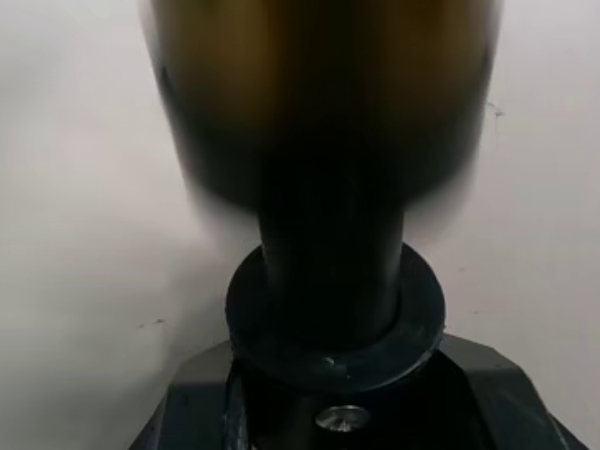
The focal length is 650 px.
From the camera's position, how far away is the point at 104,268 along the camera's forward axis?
0.120m

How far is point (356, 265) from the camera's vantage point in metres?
0.068

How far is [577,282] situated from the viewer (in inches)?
4.70

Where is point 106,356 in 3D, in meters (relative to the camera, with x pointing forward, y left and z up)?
(0.108, 0.033, -0.022)

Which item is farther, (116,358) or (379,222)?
(116,358)

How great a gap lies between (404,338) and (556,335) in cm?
4.5

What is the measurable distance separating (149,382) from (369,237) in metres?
0.056

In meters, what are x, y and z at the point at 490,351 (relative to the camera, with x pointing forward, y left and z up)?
(0.083, -0.024, -0.016)

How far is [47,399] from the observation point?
102 mm

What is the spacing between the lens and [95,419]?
0.100m

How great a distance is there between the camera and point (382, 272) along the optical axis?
7.1cm

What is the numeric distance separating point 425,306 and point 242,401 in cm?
2.6

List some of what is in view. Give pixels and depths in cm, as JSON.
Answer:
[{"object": "black base collar", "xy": [334, 349], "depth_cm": 7.7}]

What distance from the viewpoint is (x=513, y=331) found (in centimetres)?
11.1

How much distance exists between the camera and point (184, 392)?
0.245ft

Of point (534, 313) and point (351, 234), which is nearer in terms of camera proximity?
point (351, 234)

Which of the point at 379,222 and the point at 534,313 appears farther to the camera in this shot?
the point at 534,313

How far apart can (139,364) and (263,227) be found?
0.053 meters
